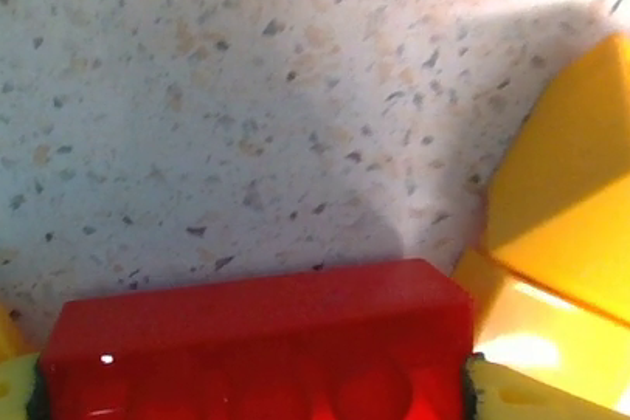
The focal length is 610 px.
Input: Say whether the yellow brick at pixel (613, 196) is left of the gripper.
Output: No.
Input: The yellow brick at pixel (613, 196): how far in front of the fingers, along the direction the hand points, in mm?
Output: Approx. 7 millimeters.
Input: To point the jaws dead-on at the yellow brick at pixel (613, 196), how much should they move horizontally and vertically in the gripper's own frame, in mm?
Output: It's 50 millimeters right and 32 millimeters up.
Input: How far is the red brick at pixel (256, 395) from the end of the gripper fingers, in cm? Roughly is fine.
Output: Approx. 1 centimeter.
